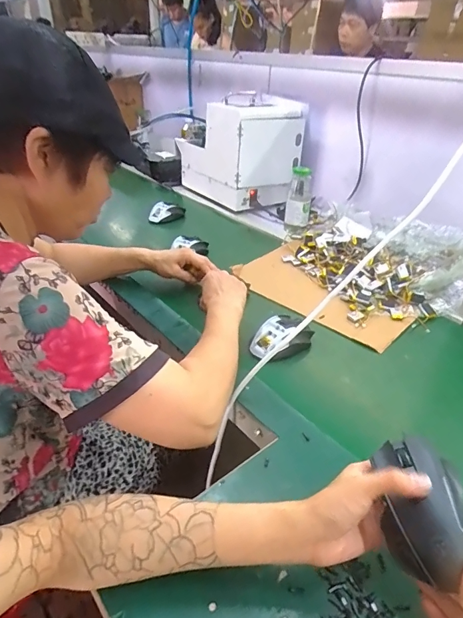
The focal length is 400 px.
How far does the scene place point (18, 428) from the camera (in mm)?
518

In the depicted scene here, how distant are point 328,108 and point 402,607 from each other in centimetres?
108.9

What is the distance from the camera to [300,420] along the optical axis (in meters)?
0.53

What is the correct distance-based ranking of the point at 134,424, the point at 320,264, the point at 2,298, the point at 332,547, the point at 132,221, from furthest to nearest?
the point at 132,221, the point at 320,264, the point at 134,424, the point at 2,298, the point at 332,547

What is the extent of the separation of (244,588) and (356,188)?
3.330 ft

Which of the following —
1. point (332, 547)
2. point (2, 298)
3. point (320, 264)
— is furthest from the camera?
point (320, 264)

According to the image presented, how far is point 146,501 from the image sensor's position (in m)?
0.37

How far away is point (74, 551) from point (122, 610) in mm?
65

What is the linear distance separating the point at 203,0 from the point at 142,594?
2450mm

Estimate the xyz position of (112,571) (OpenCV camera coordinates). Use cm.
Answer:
(-10.1, 22.3, 34.3)

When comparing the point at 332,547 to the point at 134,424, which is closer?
the point at 332,547

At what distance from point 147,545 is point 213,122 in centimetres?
102.5

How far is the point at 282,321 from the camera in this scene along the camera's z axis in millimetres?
675

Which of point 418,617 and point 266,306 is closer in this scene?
point 418,617

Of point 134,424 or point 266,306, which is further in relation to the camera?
point 266,306

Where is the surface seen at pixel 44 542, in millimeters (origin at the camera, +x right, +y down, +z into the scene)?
(-158, 197, 340)

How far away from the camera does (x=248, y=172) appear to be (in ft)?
3.57

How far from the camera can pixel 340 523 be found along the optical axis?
0.34m

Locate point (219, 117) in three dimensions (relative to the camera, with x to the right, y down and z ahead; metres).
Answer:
(-0.033, -0.517, 1.088)

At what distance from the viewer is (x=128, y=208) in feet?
3.96

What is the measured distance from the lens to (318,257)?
89.4 centimetres

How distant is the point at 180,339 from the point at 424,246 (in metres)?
0.58

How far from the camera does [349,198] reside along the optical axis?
3.688 ft
